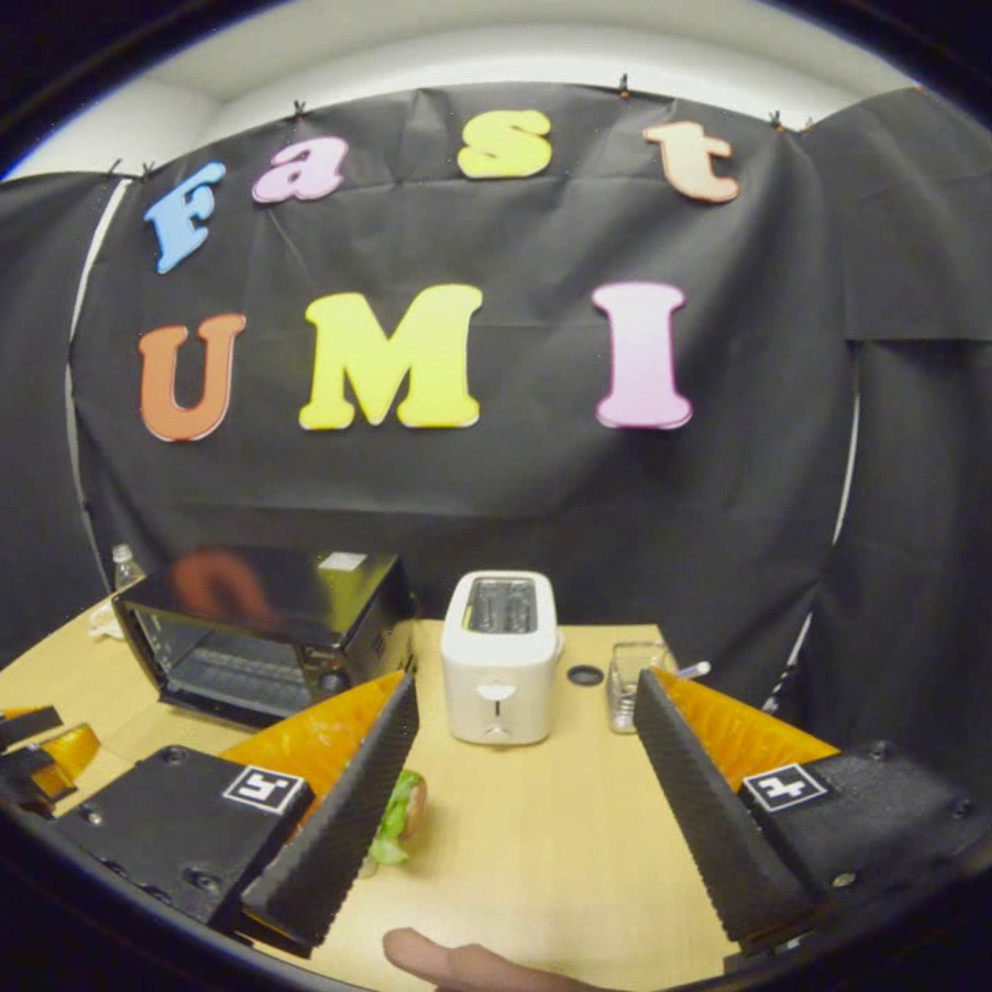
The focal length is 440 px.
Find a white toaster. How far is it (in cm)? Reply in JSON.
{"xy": [502, 635], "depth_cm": 46.1}
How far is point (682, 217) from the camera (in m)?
0.649
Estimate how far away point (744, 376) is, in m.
0.713
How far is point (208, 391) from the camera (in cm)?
77.7
